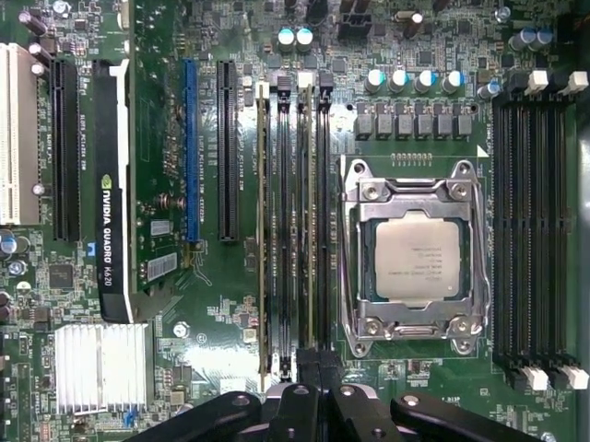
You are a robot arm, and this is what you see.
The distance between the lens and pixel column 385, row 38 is 19.0 centimetres.
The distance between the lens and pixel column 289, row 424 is 9.1 centimetres.
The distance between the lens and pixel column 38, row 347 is 18.6 centimetres.
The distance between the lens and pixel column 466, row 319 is 18.8 centimetres.
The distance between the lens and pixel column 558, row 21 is 19.4 centimetres.
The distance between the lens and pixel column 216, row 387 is 19.0 centimetres.
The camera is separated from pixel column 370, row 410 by 10.1 centimetres.
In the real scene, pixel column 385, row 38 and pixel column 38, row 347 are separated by 24.2 centimetres, point to point.
